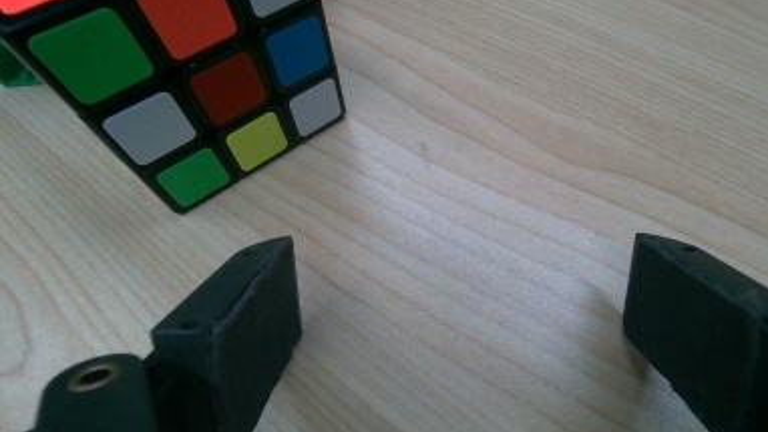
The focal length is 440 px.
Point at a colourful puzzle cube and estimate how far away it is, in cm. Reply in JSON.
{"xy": [183, 79], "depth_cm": 9.7}
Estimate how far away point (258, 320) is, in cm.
6.9
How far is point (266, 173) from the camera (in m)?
0.125
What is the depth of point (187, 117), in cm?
10.2
